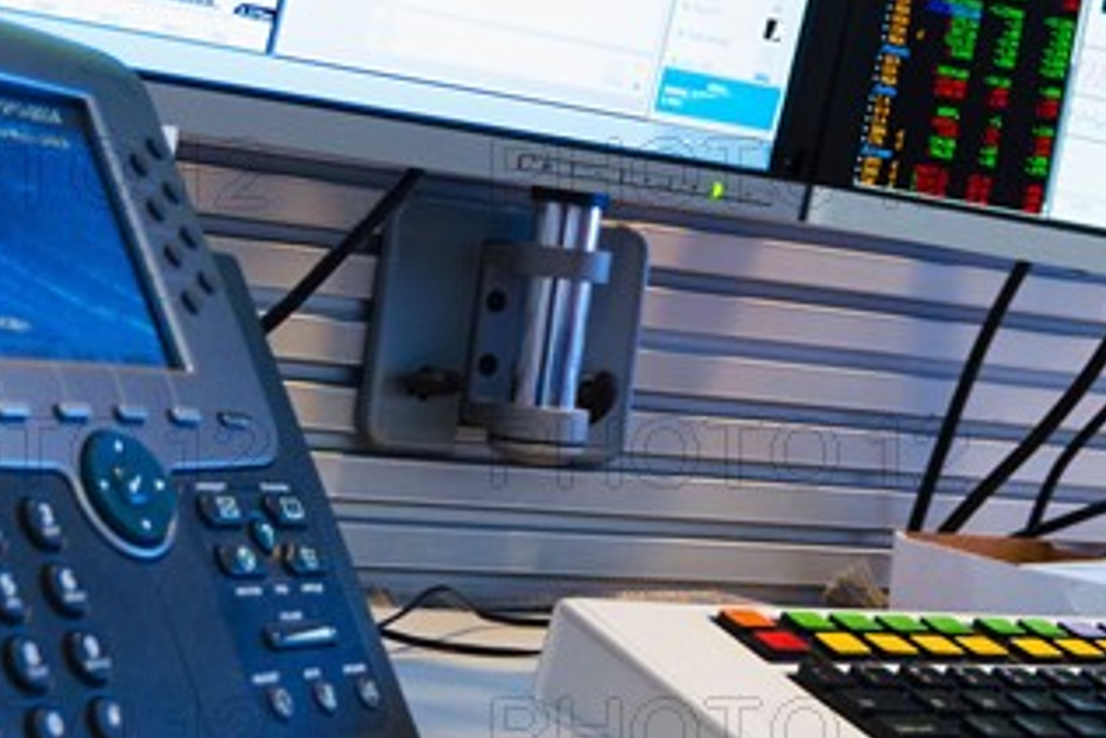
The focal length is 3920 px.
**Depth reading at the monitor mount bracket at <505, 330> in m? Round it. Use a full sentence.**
Measured from the camera, the monitor mount bracket at <505, 330> is 1.7 meters away.

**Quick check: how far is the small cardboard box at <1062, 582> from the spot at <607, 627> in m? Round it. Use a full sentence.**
Taking depth into account, the small cardboard box at <1062, 582> and the spot at <607, 627> are 0.3 meters apart.

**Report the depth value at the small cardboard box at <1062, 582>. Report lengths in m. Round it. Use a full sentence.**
From the lens, the small cardboard box at <1062, 582> is about 1.6 meters away.

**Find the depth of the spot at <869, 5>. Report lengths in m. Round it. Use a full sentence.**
The depth of the spot at <869, 5> is 1.7 meters.

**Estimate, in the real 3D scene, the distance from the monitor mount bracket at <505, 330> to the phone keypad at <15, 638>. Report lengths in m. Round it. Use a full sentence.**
The distance from the monitor mount bracket at <505, 330> to the phone keypad at <15, 638> is 0.5 meters.

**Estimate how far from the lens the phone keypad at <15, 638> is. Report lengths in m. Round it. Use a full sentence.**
Along the camera's viewing axis, the phone keypad at <15, 638> is 1.1 meters out.

